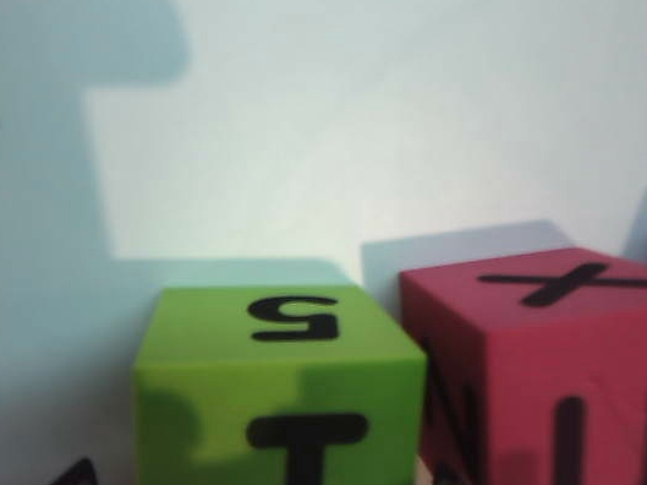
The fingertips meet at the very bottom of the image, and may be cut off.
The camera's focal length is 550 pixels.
Straight-line distance, gripper fingertips to the red block at x=563, y=396? Use a full sentence. The separation between the fingertips and the red block at x=563, y=396 measures 5.7cm.
Quick check: fingertips to the lime green block at x=279, y=393, along the approach axis, how far? Use a full sentence. The fingertips would draw even with the lime green block at x=279, y=393 after a forward move of 0.6cm.
Quick one: lateral offset from the jaws to the lime green block at x=279, y=393? Use a full sentence. Relative to the jaws, the side-to-side position of the lime green block at x=279, y=393 is 0.3cm to the right.
